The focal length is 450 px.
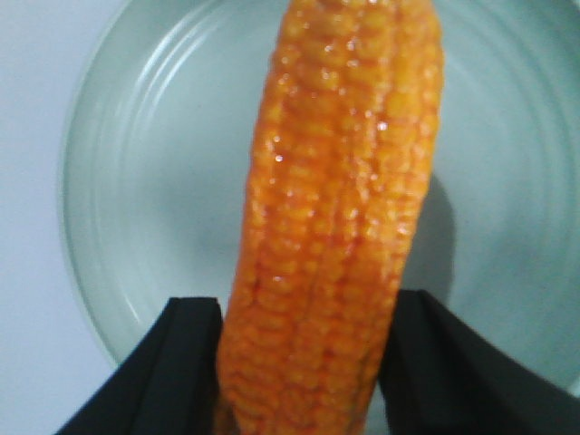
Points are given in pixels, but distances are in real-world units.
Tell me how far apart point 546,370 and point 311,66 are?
11.3 centimetres

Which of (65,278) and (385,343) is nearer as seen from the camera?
(385,343)

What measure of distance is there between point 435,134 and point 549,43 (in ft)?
0.242

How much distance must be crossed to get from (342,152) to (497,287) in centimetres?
9.3

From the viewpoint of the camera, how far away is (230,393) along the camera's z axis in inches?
3.82

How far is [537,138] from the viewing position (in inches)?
5.71

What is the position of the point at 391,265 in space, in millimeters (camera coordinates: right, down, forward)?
(22, 12, 94)

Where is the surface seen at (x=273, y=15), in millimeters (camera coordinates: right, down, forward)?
(-5, -74, 173)

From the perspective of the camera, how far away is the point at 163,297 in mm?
187

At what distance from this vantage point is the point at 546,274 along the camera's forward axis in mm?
141

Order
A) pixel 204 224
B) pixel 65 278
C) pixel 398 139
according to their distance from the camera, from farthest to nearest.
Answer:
1. pixel 65 278
2. pixel 204 224
3. pixel 398 139

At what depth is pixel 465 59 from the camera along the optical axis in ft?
0.503

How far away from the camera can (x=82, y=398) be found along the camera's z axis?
212mm

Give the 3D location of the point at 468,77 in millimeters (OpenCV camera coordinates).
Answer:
(62, -44, 153)

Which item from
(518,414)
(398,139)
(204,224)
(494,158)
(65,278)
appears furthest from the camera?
(65,278)

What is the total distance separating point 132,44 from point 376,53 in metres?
0.125

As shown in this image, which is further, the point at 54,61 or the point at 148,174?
the point at 54,61

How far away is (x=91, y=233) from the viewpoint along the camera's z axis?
0.601ft

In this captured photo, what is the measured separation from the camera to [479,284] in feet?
0.501

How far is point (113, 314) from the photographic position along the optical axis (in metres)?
0.179

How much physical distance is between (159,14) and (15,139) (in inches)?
4.22

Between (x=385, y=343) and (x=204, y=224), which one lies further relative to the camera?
(x=204, y=224)

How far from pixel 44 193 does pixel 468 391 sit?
0.683ft
